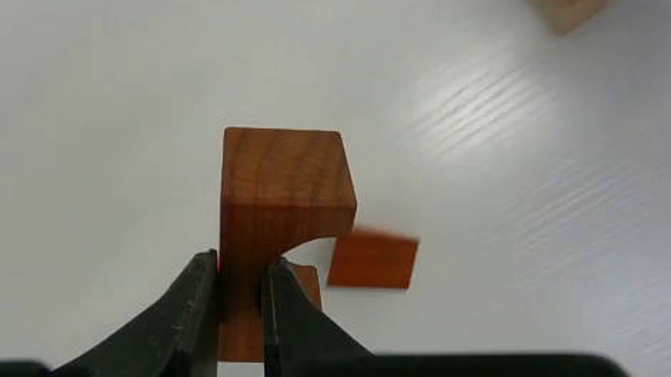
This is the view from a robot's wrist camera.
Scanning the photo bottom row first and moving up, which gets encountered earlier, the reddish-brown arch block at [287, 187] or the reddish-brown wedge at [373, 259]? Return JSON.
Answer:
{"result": "the reddish-brown wedge"}
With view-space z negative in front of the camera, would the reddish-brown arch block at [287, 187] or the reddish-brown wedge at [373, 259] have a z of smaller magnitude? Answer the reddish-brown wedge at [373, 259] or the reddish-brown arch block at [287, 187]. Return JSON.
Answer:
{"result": "the reddish-brown arch block"}
